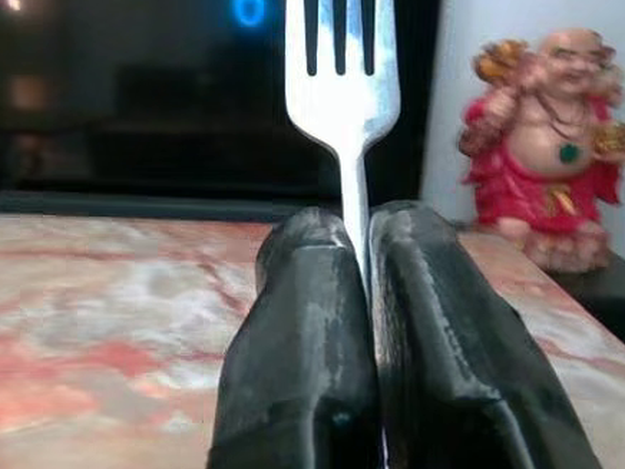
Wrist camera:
Question: How far into the scene is the red figurine at (x=548, y=147), counting from the camera, in cm?
Answer: 111.0 cm.

Question: How far away from the viewer does the fork at (x=344, y=111) sit, in cm?
Answer: 11.3 cm.

Question: how far away is point (x=165, y=223) from the camera in this shot
Give it in cm.
Answer: 77.5 cm.

